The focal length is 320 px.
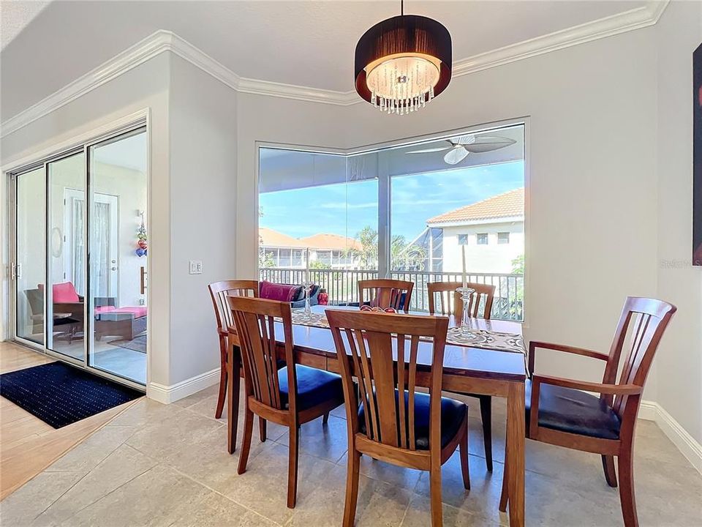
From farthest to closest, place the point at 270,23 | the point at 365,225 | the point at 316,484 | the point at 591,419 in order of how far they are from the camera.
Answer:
the point at 365,225
the point at 270,23
the point at 316,484
the point at 591,419

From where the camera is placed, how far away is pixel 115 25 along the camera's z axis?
257 cm

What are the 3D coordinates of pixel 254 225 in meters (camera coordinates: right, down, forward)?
(-1.05, -0.41, 3.54)

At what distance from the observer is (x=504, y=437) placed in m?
2.24

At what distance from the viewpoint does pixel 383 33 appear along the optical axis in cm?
156

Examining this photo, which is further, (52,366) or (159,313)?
(52,366)

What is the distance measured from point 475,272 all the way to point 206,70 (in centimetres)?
390

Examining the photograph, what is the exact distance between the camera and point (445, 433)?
56.3 inches

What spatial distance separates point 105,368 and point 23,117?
3431 mm

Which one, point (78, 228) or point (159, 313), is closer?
point (159, 313)

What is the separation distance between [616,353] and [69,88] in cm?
527

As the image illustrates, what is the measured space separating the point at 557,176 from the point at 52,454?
13.8 feet

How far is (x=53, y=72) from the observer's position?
10.5ft

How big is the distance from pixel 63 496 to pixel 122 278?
7.37 feet

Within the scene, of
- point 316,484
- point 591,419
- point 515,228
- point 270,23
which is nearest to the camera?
point 591,419

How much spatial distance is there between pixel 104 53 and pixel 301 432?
11.9ft

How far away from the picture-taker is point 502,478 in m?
1.78

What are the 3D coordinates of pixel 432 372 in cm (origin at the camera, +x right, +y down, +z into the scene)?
(32, 42, 126)

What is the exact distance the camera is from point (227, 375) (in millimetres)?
2371

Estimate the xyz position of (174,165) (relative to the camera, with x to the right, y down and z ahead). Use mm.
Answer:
(-1495, -826, 2746)

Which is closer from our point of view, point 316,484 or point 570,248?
point 316,484

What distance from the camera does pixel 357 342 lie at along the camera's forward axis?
1372mm

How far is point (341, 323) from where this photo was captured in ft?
4.27
